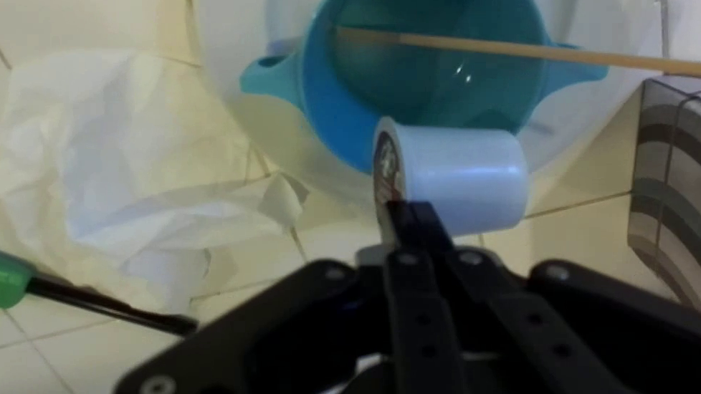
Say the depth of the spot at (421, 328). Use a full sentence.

From the viewpoint of this photo, the spot at (421, 328) is 9.6 cm away.

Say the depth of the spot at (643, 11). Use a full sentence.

From the viewpoint of this photo, the spot at (643, 11) is 25.0 cm away.

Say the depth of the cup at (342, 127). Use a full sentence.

From the viewpoint of this photo, the cup at (342, 127) is 24.1 cm away.

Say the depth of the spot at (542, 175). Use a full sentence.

From the viewpoint of this photo, the spot at (542, 175) is 31.4 cm away.

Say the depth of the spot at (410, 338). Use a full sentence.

From the viewpoint of this photo, the spot at (410, 338) is 9.3 cm away.

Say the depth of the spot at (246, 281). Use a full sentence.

From the viewpoint of this photo, the spot at (246, 281) is 35.2 cm away.

